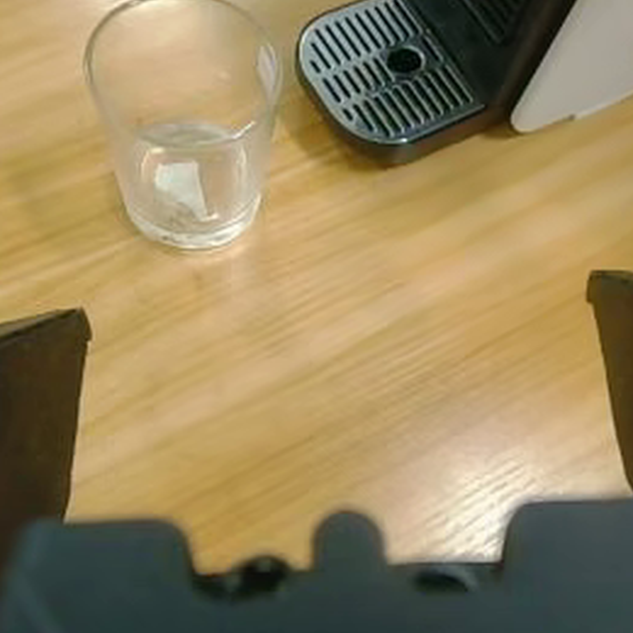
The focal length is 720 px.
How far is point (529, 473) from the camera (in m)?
0.325
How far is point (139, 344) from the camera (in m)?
0.316
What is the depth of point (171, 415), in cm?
30.7
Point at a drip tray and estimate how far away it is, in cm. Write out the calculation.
Position in the image: (376, 69)
Edge pixels: (333, 9), (432, 145)
Apparent span = sqrt((432 - 333)^2 + (145 - 9)^2) = 168 px
Physical span: about 8.7 cm
Depth = focal length * physical span / apparent span = 720 * 8.7 / 168 = 37.3 cm
